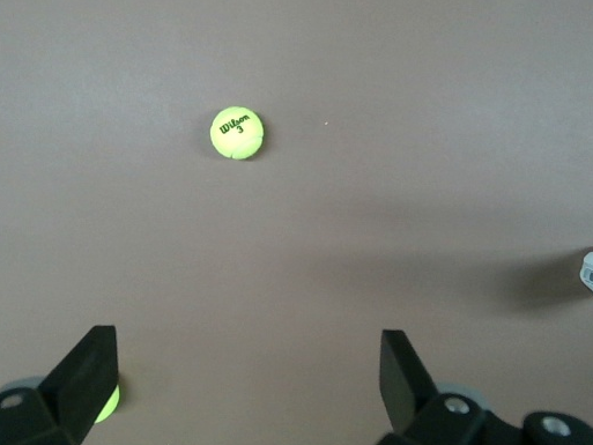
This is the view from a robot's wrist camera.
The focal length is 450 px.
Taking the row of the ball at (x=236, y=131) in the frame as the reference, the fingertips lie below it.
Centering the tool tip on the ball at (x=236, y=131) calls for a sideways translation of 4.2 cm left.
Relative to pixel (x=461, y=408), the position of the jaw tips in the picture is higher.
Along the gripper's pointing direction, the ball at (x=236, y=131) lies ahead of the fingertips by 41.1 cm.
